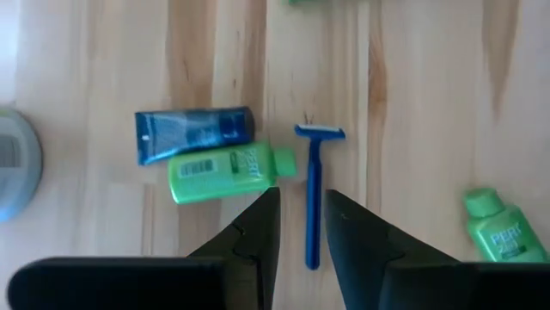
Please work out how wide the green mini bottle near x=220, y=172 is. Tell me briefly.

In reality, the green mini bottle near x=220, y=172 is 3.6 centimetres wide.

